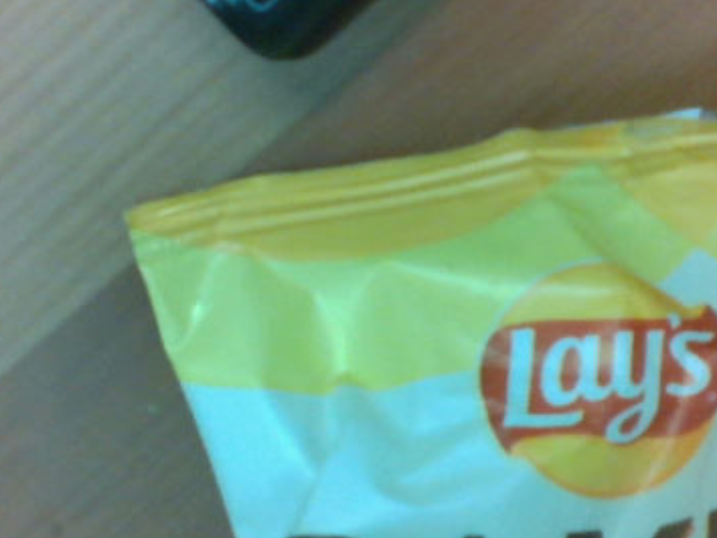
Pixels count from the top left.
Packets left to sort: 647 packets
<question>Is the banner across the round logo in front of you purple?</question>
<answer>No, the banner across the round logo is red.</answer>
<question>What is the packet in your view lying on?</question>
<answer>A wooden surface</answer>
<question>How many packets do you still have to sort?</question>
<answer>I still have 647 packets to sort.</answer>
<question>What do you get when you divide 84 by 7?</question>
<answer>Dividing 84 by 7 gives 12.</answer>
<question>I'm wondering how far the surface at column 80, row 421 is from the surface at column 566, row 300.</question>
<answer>About 7.0 cm</answer>
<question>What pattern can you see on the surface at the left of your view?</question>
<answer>Light wood grain with fine streaks</answer>
